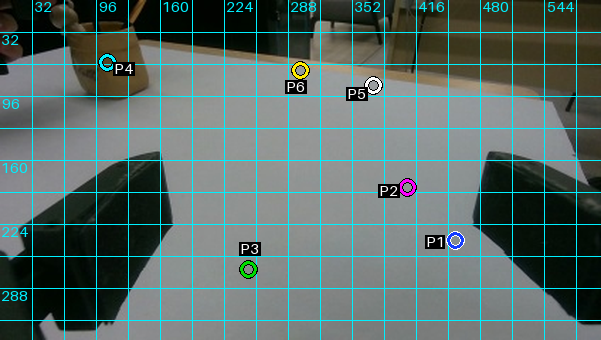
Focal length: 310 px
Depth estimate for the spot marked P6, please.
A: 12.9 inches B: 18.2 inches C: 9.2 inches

B

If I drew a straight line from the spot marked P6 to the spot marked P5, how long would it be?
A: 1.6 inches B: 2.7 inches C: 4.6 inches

C

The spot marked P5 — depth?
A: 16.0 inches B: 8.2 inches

A

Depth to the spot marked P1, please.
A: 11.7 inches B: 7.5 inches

B

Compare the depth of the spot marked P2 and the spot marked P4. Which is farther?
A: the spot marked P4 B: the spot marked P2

A

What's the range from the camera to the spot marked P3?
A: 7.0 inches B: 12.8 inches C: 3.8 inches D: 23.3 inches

A

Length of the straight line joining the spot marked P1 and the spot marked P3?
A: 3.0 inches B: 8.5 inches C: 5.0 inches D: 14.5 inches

C

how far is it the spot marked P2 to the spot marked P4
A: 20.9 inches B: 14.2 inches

B

